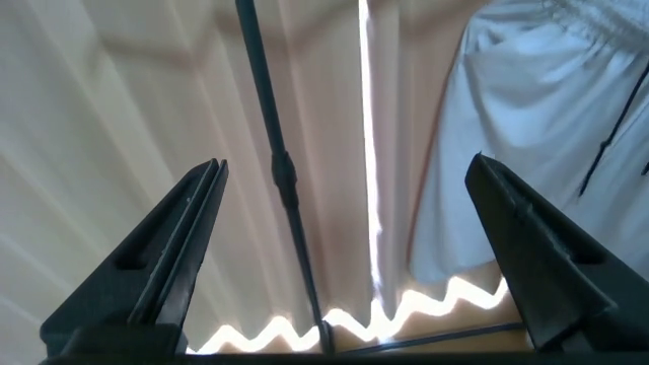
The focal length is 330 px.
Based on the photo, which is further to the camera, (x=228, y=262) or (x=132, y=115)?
(x=228, y=262)

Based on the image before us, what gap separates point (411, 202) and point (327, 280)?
337mm

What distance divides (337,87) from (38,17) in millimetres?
406

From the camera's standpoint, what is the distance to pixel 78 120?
1.696ft

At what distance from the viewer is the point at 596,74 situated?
14.97 inches

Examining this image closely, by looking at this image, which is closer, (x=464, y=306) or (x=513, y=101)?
(x=513, y=101)

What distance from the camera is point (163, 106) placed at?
522mm

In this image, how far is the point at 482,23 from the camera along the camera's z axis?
0.418 meters

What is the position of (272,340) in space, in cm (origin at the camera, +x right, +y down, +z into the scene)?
(-15.7, 50.4, 105.0)

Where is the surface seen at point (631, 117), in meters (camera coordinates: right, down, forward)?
(0.352, -0.074, 0.373)

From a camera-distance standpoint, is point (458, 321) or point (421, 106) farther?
point (458, 321)

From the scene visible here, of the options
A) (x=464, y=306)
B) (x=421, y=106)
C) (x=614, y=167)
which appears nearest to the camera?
(x=614, y=167)

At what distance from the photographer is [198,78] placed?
48.8cm

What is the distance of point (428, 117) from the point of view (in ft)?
1.883

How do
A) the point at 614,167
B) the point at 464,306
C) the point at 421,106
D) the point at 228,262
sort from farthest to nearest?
the point at 464,306, the point at 228,262, the point at 421,106, the point at 614,167

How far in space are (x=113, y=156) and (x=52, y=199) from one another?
166 mm

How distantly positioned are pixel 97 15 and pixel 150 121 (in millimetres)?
158

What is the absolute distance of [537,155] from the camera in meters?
0.475

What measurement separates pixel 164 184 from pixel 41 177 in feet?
0.672

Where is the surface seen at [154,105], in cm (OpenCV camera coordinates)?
(-26.2, -12.0, 51.8)

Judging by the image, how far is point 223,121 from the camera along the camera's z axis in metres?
0.541

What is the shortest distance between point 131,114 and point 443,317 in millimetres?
1028

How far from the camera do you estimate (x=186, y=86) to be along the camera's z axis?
19.55 inches
